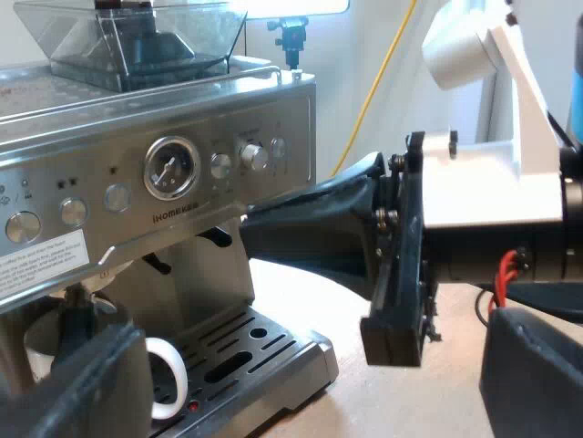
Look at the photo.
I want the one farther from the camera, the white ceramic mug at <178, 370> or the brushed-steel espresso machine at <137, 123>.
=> the white ceramic mug
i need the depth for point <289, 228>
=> roughly 254 mm
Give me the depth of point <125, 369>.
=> roughly 103 mm
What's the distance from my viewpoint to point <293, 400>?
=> roughly 541 mm
